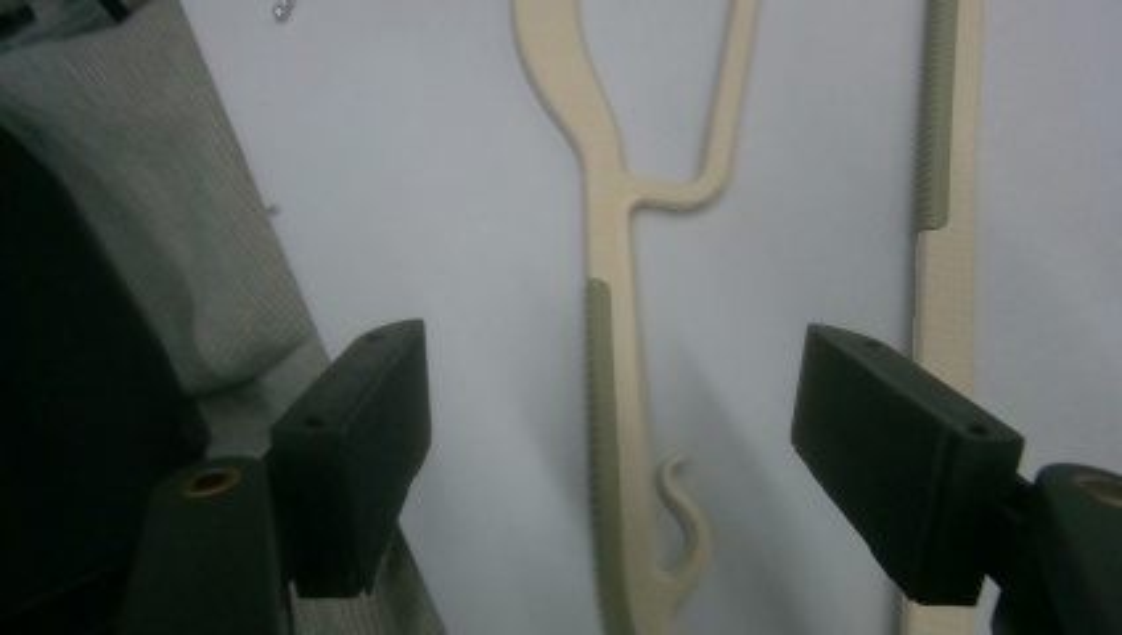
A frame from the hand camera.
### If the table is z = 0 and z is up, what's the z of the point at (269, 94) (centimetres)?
0.0 cm.

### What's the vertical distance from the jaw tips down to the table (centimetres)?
2.6 cm.

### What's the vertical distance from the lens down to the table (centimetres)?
13.6 cm.

